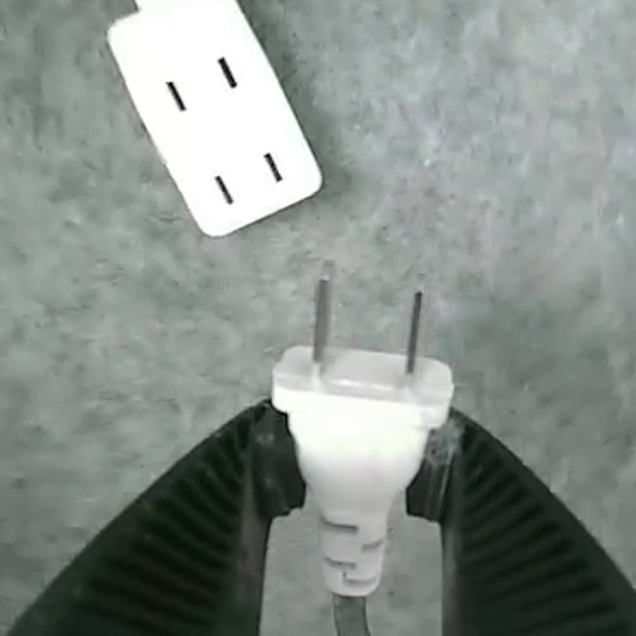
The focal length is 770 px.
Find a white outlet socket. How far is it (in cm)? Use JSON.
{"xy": [212, 105], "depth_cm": 16.7}
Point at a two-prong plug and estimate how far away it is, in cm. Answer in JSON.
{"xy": [361, 400], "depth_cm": 10.8}
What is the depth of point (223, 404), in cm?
21.4
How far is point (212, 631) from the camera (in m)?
0.08
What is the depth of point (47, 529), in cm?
21.6
